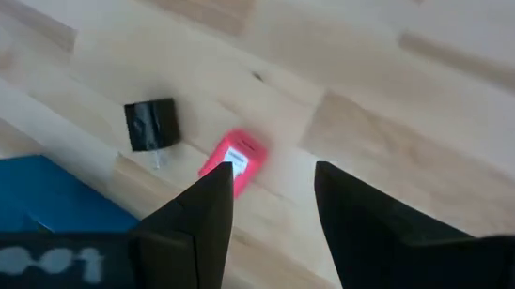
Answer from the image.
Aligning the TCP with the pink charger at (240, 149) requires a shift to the left.
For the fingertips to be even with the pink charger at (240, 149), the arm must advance 0.091 m.
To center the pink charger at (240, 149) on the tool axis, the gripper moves 0.017 m to the left and 0.032 m down.
